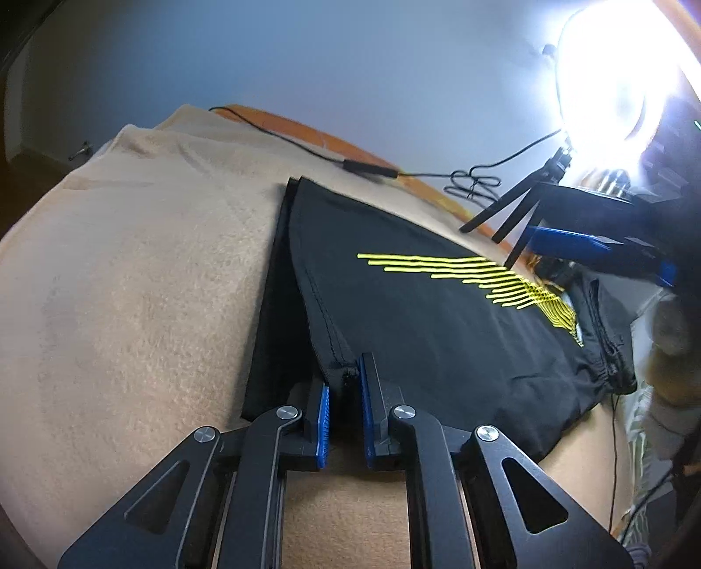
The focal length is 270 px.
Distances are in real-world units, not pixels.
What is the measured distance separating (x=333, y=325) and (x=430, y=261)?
0.134 meters

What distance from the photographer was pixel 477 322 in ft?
0.673

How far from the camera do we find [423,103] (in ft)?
1.030

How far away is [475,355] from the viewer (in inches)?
6.97

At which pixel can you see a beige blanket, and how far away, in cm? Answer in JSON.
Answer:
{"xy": [132, 285], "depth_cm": 10.4}

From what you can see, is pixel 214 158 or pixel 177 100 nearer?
pixel 214 158

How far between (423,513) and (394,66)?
17.13 inches

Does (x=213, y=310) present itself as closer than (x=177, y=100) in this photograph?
Yes

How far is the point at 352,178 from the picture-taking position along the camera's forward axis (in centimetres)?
28.8

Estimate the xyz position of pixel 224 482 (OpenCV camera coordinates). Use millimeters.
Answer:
(-36, 56, 57)

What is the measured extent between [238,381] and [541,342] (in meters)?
0.296

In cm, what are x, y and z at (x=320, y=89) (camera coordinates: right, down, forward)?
(-3.8, -29.0, 31.2)

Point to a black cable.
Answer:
[368,169]

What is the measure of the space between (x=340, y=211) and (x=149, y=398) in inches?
7.45

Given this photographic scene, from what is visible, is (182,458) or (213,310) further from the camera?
(213,310)

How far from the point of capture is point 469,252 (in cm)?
27.8

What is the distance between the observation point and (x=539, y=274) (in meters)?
0.401

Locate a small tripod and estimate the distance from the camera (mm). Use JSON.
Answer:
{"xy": [517, 216], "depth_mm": 333}

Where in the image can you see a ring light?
[622, 75]

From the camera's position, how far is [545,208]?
269 mm

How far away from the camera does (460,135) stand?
33.8 cm
